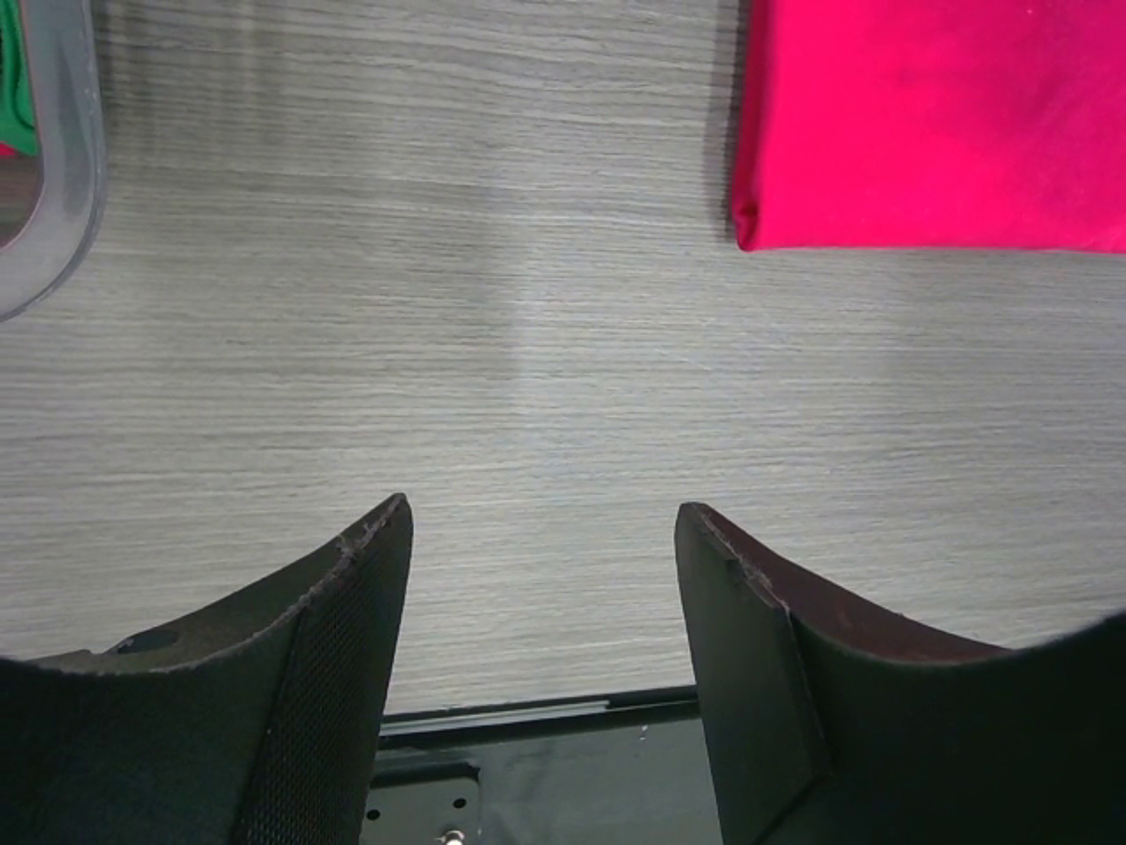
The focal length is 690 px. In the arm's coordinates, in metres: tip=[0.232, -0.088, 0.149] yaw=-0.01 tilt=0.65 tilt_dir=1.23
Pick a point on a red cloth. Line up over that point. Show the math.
Red cloth: pixel (908, 122)
Spot straight below the gripper: (472, 383)
Error right in the image: about 0.167 m
Error up in the image: about 0.099 m
Image right, in the arm's axes = (cos(yaw), sin(yaw)) = (cos(-0.01), sin(-0.01)) = (1.000, -0.010)
Image up, in the arm's axes = (-sin(yaw), cos(yaw)) = (0.010, 1.000)
Move = error right * image right + error up * image up = 0.167 * (1.000, -0.010) + 0.099 * (0.010, 1.000) = (0.168, 0.097) m
Goal = tip + move = (0.232, -0.088) + (0.168, 0.097) = (0.400, 0.009) m
Length of the move = sqrt(0.168^2 + 0.097^2) = 0.194 m
Lined up before the move (within 0.02 m)? 0.194 >= 0.02, so no
